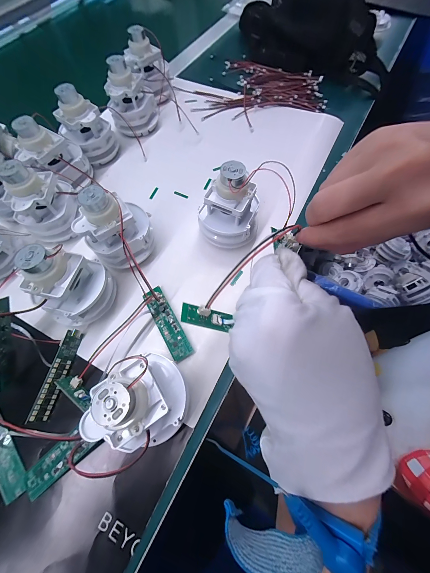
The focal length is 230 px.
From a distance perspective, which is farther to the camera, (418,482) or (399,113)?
(399,113)

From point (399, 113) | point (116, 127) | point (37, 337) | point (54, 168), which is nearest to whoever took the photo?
point (37, 337)

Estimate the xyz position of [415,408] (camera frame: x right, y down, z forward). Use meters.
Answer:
(0.163, 0.100, 0.187)

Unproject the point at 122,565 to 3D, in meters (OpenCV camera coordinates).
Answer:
(-0.068, 0.206, 0.169)

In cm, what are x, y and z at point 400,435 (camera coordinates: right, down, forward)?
(15.1, 12.1, 18.6)

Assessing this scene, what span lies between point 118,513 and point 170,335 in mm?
146

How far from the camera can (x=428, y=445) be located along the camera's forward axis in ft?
0.56

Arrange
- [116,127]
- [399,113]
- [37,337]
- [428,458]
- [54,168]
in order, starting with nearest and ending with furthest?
[428,458] → [37,337] → [54,168] → [116,127] → [399,113]

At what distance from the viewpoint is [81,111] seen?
290mm

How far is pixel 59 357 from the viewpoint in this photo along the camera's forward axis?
220 mm

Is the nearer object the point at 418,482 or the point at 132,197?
the point at 418,482

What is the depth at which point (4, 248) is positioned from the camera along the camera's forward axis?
0.25 m

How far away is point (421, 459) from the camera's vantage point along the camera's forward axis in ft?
0.55

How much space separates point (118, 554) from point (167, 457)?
0.226 ft

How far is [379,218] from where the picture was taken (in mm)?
121

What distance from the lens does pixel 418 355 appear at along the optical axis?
0.639 feet

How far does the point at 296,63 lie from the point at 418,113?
5.630ft

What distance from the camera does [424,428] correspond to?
6.96 inches

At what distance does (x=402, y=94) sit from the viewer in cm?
135.7

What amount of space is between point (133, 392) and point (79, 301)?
11.7cm

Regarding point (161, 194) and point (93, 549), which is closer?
point (93, 549)

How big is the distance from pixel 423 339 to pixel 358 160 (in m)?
0.17

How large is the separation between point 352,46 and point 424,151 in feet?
1.53
